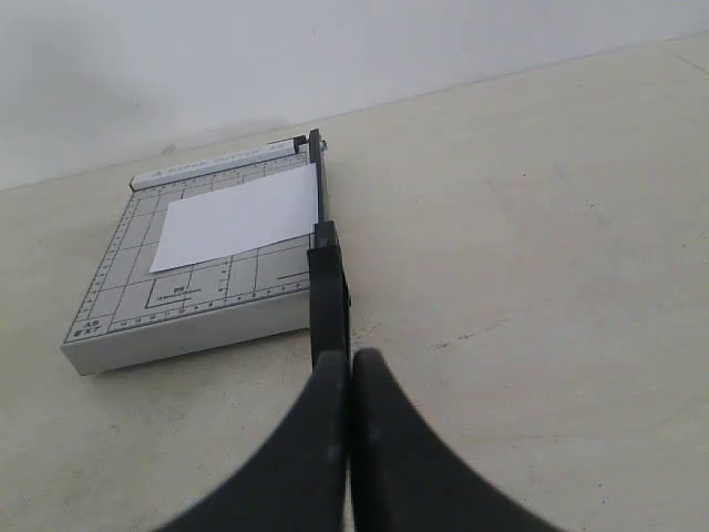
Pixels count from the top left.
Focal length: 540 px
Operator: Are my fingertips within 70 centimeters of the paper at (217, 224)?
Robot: yes
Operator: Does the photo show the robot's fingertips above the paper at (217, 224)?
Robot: no
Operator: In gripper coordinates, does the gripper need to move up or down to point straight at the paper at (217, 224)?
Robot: down
